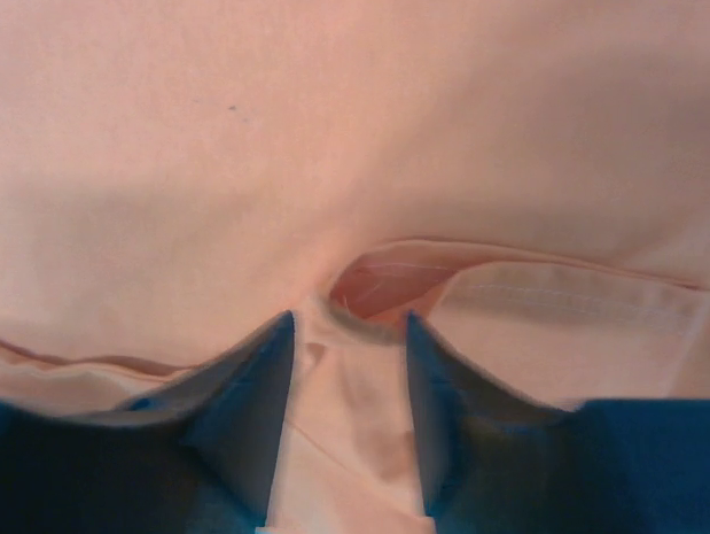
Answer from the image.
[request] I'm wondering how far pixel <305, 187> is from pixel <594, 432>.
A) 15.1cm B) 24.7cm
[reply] A
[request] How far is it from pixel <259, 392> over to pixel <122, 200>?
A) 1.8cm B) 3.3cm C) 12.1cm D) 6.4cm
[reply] C
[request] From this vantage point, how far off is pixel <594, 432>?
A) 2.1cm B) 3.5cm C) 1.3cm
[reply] B
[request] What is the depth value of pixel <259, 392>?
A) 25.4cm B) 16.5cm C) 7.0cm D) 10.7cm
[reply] D
